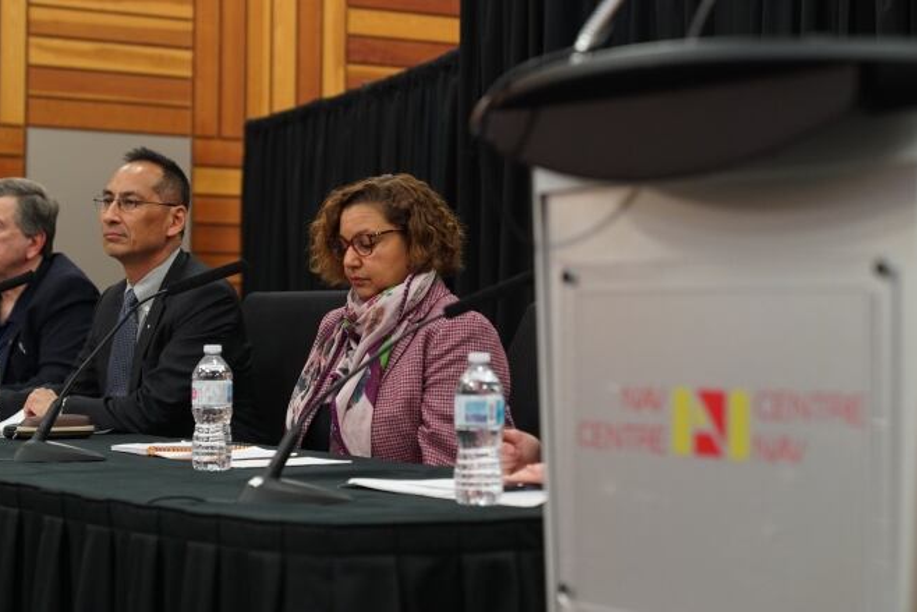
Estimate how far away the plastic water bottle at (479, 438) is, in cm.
178.5
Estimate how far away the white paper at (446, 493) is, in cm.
186.9
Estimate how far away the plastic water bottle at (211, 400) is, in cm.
240.8
